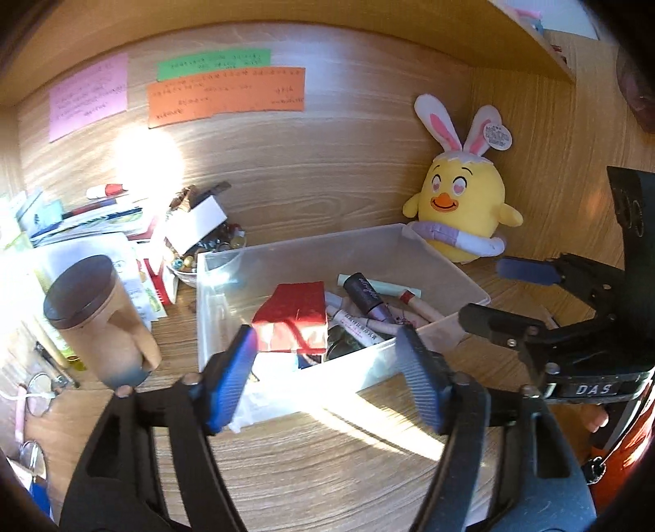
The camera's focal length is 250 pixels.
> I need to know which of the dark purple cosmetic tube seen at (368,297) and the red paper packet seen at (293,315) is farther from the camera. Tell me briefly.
The dark purple cosmetic tube, by depth.
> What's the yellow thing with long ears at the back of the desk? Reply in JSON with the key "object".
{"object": "plush toy"}
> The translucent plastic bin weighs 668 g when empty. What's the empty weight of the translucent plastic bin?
668 g
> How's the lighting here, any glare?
It's bright, with strong glare on the left side of the back panel and a sunlit streak on the desk.
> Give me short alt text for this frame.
A gripper reaches over a cluttered wooden desk with a plastic bin, a plush toy and handwritten notes on the back panel.
